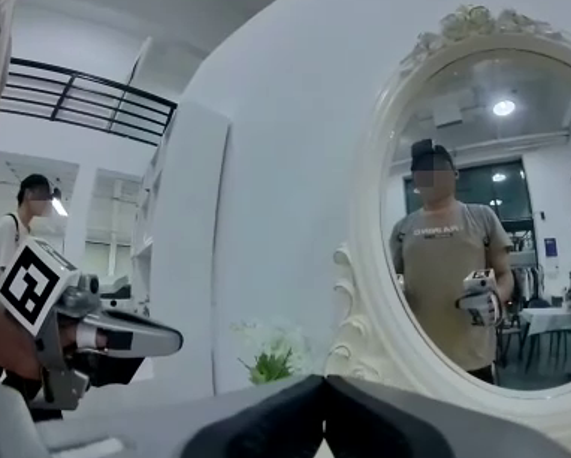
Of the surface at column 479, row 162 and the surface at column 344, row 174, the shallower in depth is the surface at column 479, row 162.
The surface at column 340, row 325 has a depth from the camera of 38.0 centimeters.
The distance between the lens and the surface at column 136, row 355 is 18.7 centimeters.
